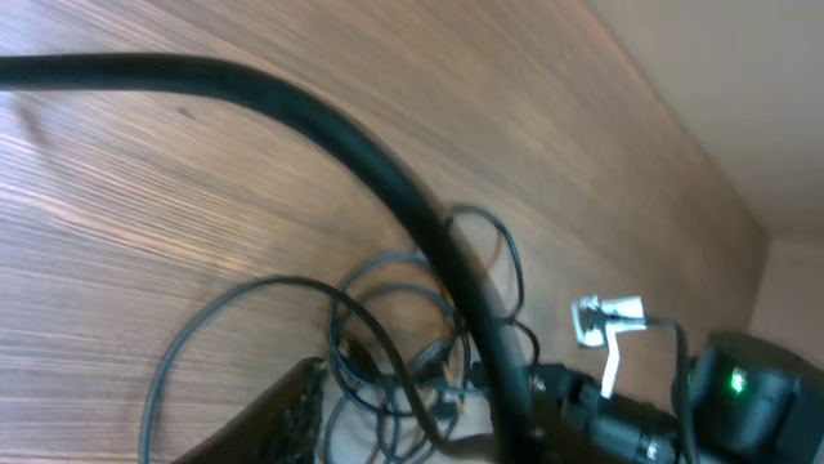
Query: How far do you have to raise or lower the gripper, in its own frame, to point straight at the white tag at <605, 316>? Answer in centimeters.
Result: Down by 13 cm
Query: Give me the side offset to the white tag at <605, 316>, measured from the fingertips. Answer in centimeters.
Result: Right by 15 cm
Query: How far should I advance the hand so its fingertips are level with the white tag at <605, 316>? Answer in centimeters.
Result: ~20 cm
